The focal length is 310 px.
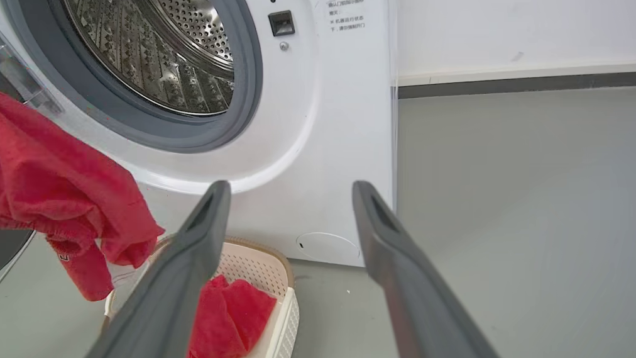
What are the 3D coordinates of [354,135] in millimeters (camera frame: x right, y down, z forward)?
(42, -51, 364)

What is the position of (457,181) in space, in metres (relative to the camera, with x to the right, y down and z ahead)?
(0.322, 0.005, 0.752)

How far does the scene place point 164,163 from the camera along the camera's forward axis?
0.51m

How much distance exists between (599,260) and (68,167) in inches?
31.39

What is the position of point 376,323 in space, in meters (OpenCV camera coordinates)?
(0.102, 0.256, 0.565)

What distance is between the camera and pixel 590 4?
28.57 inches

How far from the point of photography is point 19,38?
1.178 ft

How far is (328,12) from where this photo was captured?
26.6cm

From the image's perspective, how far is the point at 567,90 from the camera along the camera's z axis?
88.8 cm

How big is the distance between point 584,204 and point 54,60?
0.98 metres

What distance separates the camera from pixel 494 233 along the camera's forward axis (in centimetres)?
64.7

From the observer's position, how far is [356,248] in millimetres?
559

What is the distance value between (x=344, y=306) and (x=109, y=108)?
0.54m

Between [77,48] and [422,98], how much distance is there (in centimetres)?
90.5

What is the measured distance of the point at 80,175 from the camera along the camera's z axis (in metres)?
0.23

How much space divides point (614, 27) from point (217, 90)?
96.2 centimetres

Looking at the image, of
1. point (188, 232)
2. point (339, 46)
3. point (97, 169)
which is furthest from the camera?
point (339, 46)

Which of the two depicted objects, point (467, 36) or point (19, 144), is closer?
point (19, 144)

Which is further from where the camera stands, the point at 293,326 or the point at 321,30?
the point at 293,326

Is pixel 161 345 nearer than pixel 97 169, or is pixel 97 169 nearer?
pixel 161 345

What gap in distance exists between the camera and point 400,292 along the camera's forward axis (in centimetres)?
7.5

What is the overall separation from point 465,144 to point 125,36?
0.85 meters

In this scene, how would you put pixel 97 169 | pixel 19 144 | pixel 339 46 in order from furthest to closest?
1. pixel 339 46
2. pixel 97 169
3. pixel 19 144
